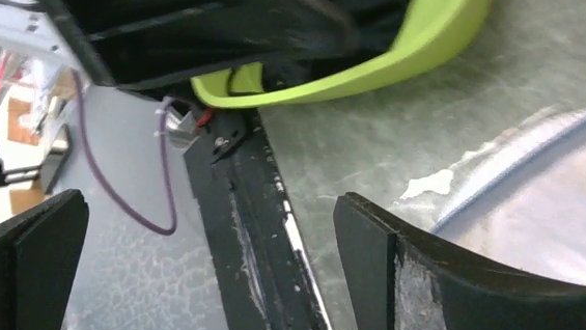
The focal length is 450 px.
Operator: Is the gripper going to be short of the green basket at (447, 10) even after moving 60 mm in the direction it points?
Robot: yep
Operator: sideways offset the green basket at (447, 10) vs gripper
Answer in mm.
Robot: Best guess: 132 mm right.
